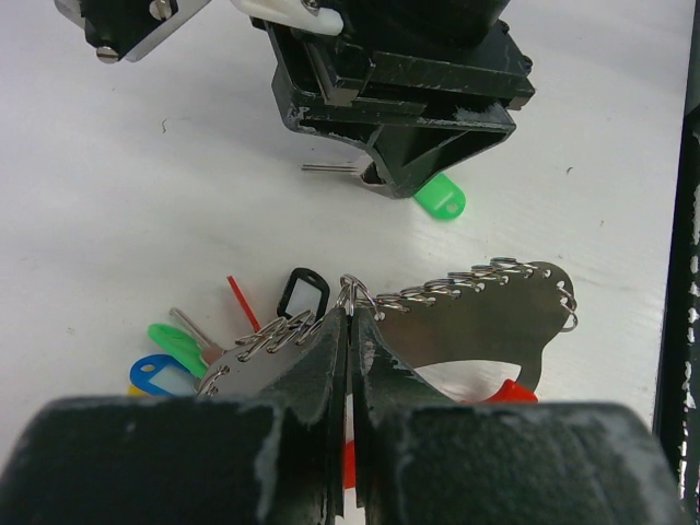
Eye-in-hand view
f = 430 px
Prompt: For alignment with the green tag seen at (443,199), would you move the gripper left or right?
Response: Right, as far as I can tell.

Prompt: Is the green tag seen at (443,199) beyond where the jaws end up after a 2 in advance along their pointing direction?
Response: Yep.

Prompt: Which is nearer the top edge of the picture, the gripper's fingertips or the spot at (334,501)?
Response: The gripper's fingertips are closer to the top edge than the spot at (334,501).

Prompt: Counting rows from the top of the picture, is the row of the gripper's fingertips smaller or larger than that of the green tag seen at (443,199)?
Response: The row number is larger for the gripper's fingertips.

